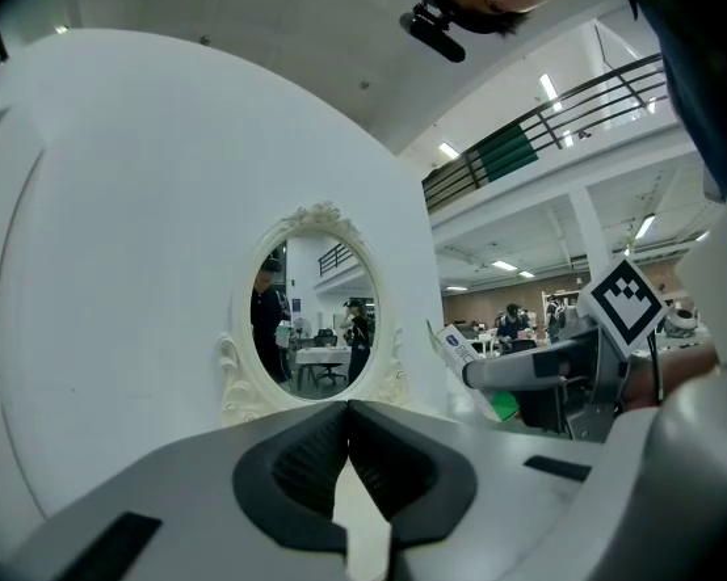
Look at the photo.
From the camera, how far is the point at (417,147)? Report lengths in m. I'd say 3.412 metres.
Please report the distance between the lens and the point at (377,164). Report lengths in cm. 105.0 centimetres from the camera.
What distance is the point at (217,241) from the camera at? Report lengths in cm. That's 52.8 centimetres.
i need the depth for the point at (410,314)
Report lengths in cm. Maybe 92.8 centimetres.
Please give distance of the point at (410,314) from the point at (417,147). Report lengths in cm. I get 392.4 centimetres.
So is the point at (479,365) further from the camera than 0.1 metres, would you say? Yes
